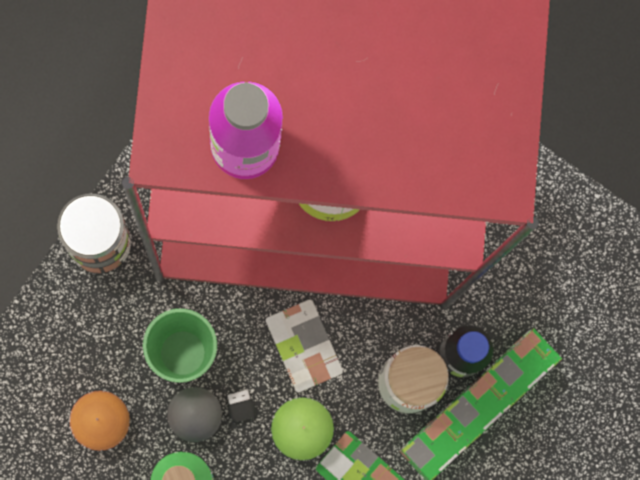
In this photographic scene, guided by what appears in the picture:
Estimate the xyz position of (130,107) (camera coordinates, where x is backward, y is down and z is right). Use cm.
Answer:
(-274.1, -20.9, -29.9)

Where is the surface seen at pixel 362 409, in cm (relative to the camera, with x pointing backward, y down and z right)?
(-184.5, 18.0, 4.5)

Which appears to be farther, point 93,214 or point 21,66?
point 21,66

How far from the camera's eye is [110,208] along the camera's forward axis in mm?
1741

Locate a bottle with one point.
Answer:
(466,351)

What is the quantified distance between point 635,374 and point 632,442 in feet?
0.24

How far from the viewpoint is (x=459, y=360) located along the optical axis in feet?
5.83

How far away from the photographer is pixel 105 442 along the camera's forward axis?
5.843 ft

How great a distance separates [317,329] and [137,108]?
59.5 centimetres

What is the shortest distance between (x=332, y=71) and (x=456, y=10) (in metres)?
0.11

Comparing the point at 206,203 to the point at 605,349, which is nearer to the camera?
the point at 206,203

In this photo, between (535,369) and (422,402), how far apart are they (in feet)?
0.49

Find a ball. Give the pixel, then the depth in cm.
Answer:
[194, 414], 177.9 cm

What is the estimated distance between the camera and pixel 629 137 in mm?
2773

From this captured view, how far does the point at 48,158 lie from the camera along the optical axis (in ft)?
8.93

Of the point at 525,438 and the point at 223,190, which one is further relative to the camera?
the point at 525,438

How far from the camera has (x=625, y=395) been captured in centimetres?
186.1

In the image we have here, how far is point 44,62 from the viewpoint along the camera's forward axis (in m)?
2.75

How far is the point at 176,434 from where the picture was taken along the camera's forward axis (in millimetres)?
1798
